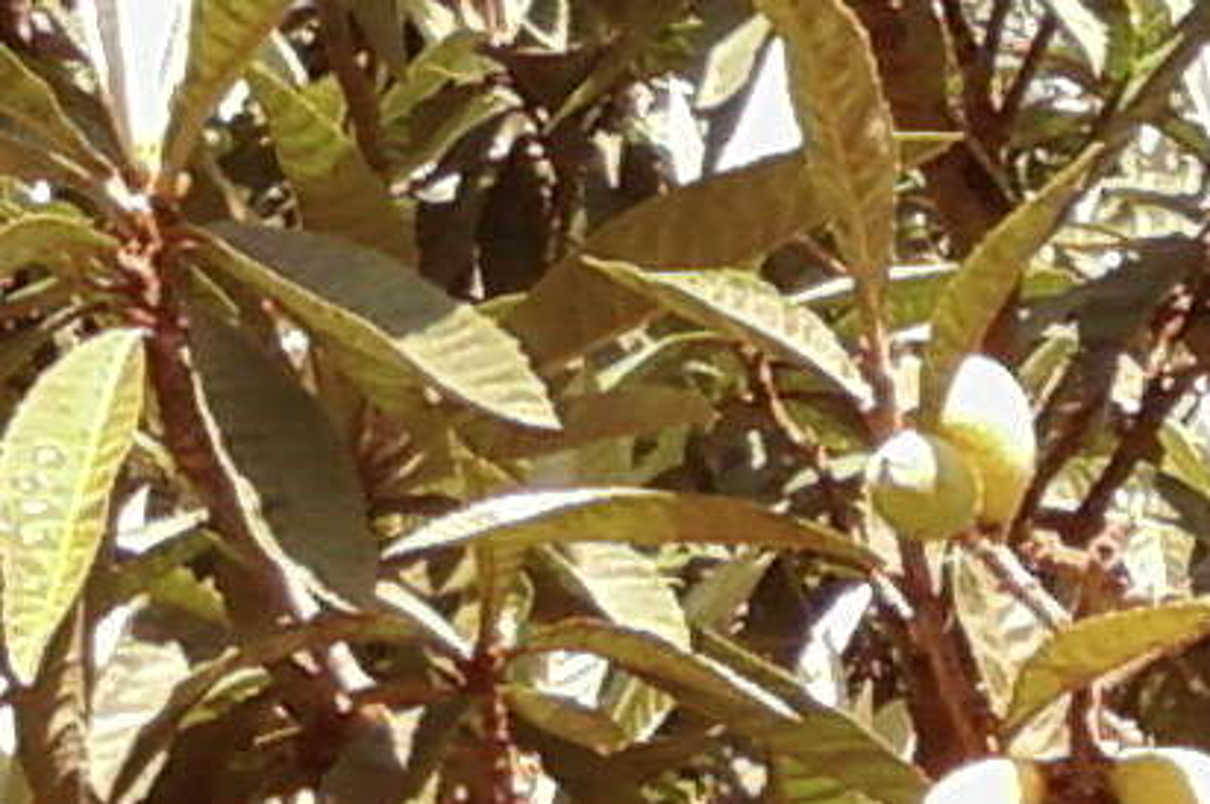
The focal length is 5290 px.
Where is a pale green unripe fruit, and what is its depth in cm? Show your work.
Pixel: (991, 432)
Edges: (973, 356), (1008, 517)
Size in the image = √((1008 − 973)² + (517 − 356)²) = 165 px
Physical size ≈ 4.0 cm
Distance from the camera = focal length × physical size / size in the image = 5290 × 4.0 / 165 = 128.2 cm
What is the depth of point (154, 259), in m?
1.401
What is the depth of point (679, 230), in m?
1.487
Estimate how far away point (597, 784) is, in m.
1.596
